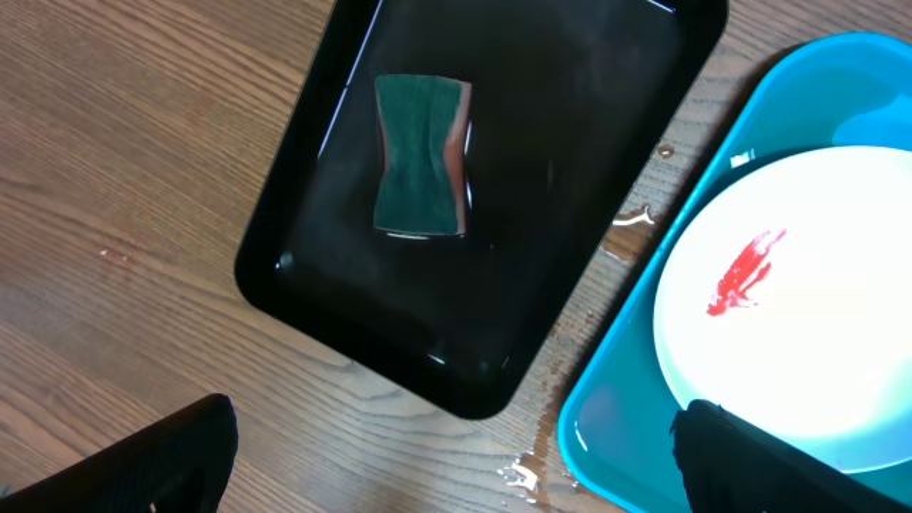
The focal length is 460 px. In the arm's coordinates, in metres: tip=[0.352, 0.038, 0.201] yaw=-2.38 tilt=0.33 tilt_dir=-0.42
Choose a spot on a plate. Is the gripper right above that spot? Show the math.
Plate: pixel (784, 319)
Going straight down, the gripper lands at: (498, 264)
Gap right in the picture ≈ 0.173 m
Gap up in the picture ≈ -0.028 m
Picture right, in the arm's axes = (cos(yaw), sin(yaw)) = (cos(-2.38), sin(-2.38)) = (-0.724, -0.690)
Picture up, in the arm's axes = (-sin(yaw), cos(yaw)) = (0.690, -0.724)
Move = gap right * picture right + gap up * picture up = 0.173 * (-0.724, -0.690) + (-0.028) * (0.690, -0.724) = (-0.145, -0.099) m
New position = tip + move = (0.352, 0.038) + (-0.145, -0.099) = (0.207, -0.061) m
Distance to move = sqrt((-0.145)^2 + (-0.099)^2) = 0.176 m
Lined up (within 0.02 m)? 0.176 >= 0.02, so no
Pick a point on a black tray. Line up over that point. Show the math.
Black tray: pixel (438, 307)
Going straight down, the gripper lands at: (498, 264)
Gap right in the picture ≈ -0.039 m
Gap up in the picture ≈ -0.031 m
Picture right, in the arm's axes = (cos(yaw), sin(yaw)) = (cos(-2.38), sin(-2.38)) = (-0.724, -0.690)
Picture up, in the arm's axes = (-sin(yaw), cos(yaw)) = (0.690, -0.724)
Move = gap right * picture right + gap up * picture up = -0.039 * (-0.724, -0.690) + (-0.031) * (0.690, -0.724) = (0.007, 0.049) m
New position = tip + move = (0.352, 0.038) + (0.007, 0.049) = (0.359, 0.087) m
Distance to move = sqrt(0.007^2 + 0.049^2) = 0.049 m
Lined up to begin with (within 0.02 m)? 0.049 >= 0.02, so no
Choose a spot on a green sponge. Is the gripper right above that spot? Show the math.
Green sponge: pixel (422, 101)
Going straight down, the gripper lands at: (498, 264)
Gap right in the picture ≈ -0.043 m
Gap up in the picture ≈ 0.095 m
Picture right, in the arm's axes = (cos(yaw), sin(yaw)) = (cos(-2.38), sin(-2.38)) = (-0.724, -0.690)
Picture up, in the arm's axes = (-sin(yaw), cos(yaw)) = (0.690, -0.724)
Move = gap right * picture right + gap up * picture up = -0.043 * (-0.724, -0.690) + 0.095 * (0.690, -0.724) = (0.097, -0.039) m
New position = tip + move = (0.352, 0.038) + (0.097, -0.039) = (0.449, -0.001) m
Distance to move = sqrt(0.097^2 + (-0.039)^2) = 0.105 m
Lined up (within 0.02 m)? 0.105 >= 0.02, so no
